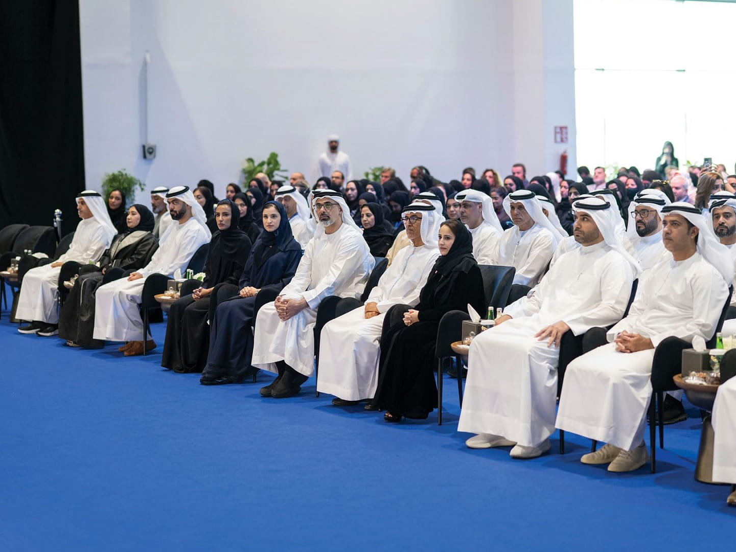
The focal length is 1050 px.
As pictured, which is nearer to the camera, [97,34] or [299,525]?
[299,525]

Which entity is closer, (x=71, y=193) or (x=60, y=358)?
(x=60, y=358)

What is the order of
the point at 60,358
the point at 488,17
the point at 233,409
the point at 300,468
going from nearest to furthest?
the point at 300,468 < the point at 233,409 < the point at 60,358 < the point at 488,17

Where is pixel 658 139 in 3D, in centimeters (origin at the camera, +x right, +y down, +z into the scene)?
(647, -303, 2336)

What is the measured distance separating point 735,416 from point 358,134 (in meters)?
15.5

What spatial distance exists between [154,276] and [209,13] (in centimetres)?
1032

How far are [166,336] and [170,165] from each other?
10055 millimetres

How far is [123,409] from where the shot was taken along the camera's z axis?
22.8 feet

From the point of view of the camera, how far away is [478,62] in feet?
67.4

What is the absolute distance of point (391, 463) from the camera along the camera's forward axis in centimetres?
541

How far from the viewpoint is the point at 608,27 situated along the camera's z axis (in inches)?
880

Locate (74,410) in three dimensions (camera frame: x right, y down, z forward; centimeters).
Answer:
(-192, 88, 693)

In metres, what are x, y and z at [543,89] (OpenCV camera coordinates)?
(3.33, -3.53, 19.94)

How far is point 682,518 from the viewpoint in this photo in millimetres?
4399

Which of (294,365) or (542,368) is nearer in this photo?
(542,368)

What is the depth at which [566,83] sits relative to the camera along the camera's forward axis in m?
20.0

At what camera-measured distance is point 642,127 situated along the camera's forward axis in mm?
23130

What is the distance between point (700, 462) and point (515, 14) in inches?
664

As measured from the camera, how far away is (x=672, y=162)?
20709mm

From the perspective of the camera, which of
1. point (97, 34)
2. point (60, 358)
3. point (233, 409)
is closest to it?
point (233, 409)

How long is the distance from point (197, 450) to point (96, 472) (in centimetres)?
59

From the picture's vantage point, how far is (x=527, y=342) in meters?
5.58

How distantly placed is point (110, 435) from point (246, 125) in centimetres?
1299
